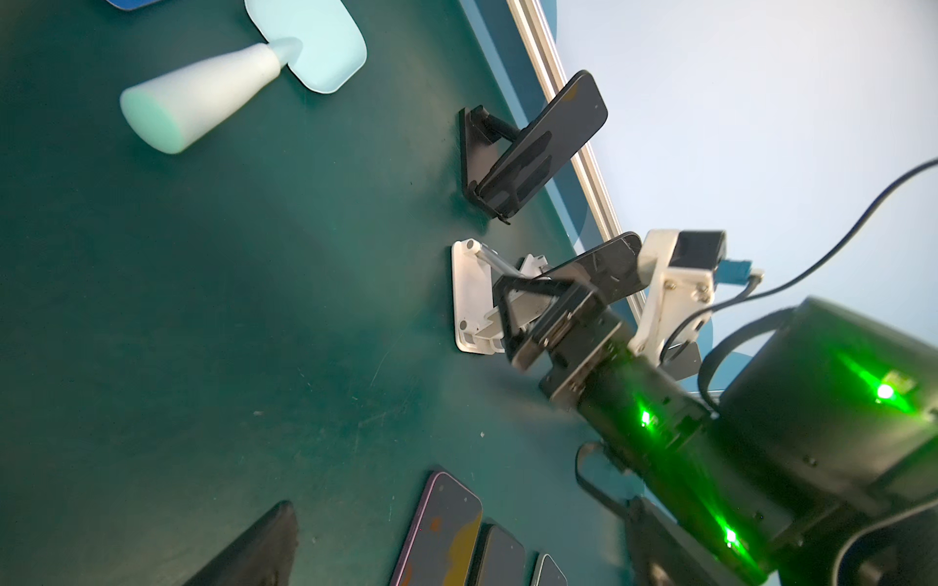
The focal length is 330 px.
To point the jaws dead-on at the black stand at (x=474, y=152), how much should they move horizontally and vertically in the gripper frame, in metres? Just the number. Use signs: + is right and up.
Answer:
[+0.021, +0.084]
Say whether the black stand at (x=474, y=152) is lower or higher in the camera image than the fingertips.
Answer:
higher
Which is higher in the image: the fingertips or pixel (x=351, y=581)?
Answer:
the fingertips
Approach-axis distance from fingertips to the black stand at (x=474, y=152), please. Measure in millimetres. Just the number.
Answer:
377
